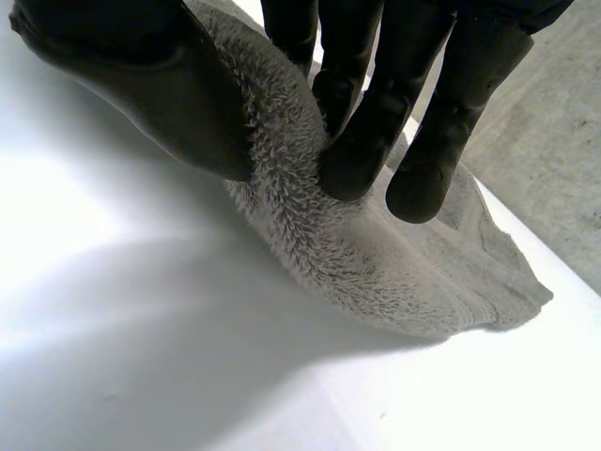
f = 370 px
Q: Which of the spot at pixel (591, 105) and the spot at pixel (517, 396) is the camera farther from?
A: The spot at pixel (591, 105).
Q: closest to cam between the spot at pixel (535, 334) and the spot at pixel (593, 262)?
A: The spot at pixel (535, 334).
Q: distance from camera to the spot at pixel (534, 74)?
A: ~54.9 cm.
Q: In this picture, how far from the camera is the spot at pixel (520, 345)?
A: ~31.9 cm.
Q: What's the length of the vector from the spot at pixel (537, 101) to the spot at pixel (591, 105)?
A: ~6.6 cm.
